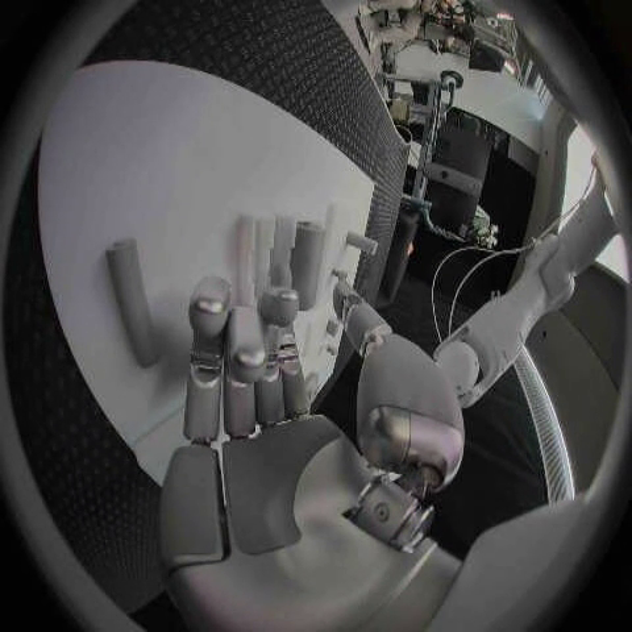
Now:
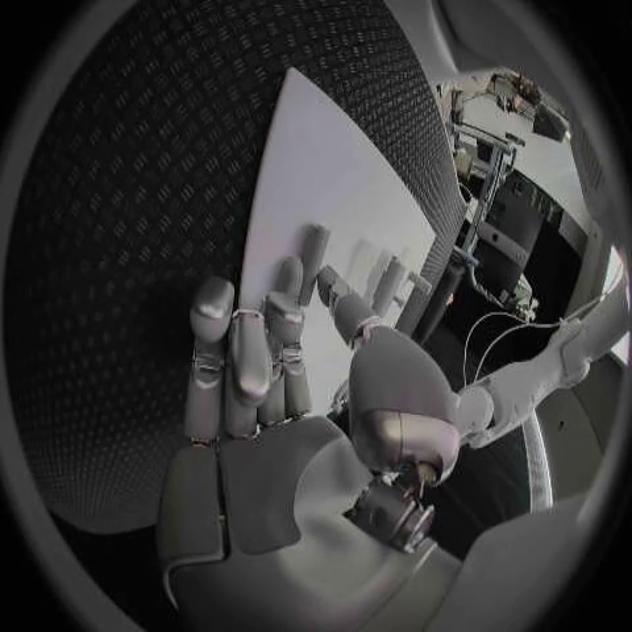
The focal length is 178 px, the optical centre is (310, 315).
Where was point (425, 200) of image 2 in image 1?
[349, 142]
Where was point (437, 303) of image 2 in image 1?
[397, 256]
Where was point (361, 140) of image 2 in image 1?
[187, 80]
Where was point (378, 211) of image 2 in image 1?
[258, 168]
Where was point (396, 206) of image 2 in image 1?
[294, 153]
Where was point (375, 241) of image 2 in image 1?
[270, 212]
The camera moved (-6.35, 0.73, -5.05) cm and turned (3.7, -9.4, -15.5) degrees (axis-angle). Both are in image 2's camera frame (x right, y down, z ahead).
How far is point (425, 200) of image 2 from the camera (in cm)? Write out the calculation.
Match in image 1: (349, 142)
Lens distortion: too large to triangulate
Estimated depth ≈ 22.6 cm
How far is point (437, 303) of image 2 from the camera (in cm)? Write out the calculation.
Match in image 1: (397, 256)
Lens distortion: too large to triangulate
Estimated depth ≈ 136.9 cm
